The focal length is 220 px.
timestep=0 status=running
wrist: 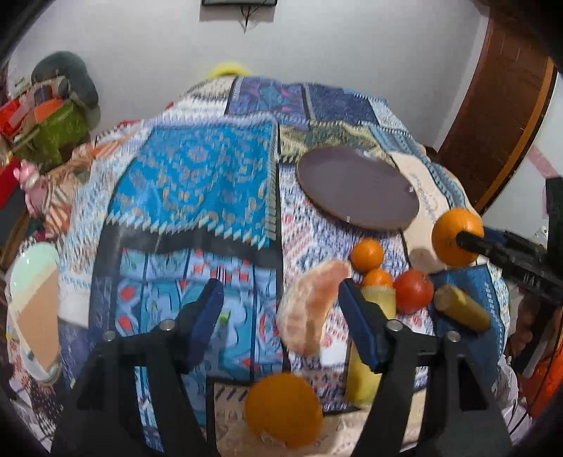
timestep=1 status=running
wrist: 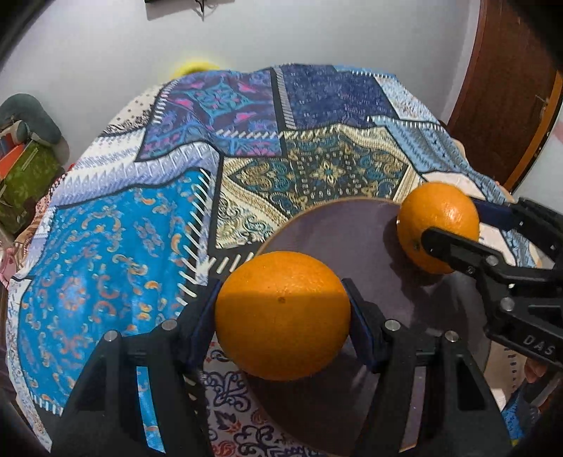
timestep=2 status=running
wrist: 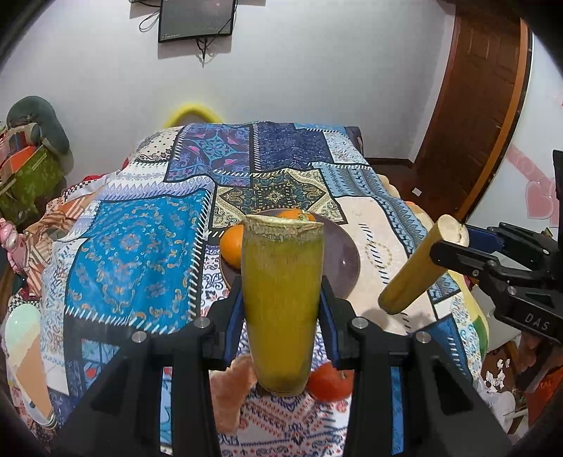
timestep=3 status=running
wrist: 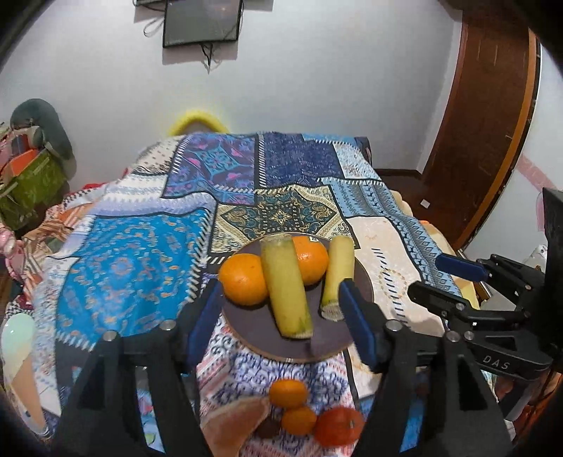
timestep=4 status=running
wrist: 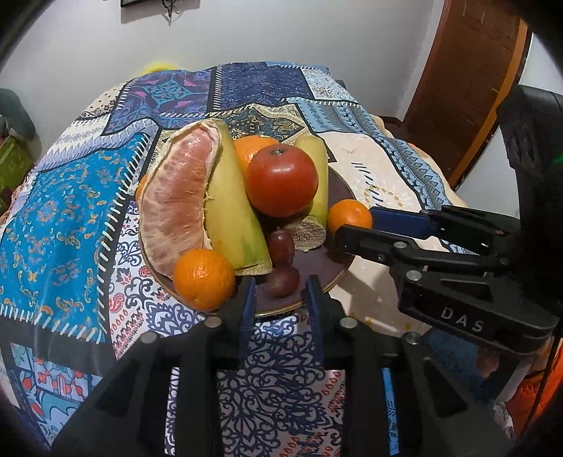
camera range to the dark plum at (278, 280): 13.6cm.
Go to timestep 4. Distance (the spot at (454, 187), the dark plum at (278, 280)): 137.5cm.
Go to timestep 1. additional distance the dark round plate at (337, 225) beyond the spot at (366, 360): 9.6cm.
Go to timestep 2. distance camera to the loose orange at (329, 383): 16.1cm.
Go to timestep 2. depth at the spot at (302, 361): 9.6cm.
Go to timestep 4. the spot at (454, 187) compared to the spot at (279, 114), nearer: The spot at (279, 114).
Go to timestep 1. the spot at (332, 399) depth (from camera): 9.5cm.
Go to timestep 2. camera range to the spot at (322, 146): 56.5cm.
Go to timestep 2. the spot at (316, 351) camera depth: 21.7cm.
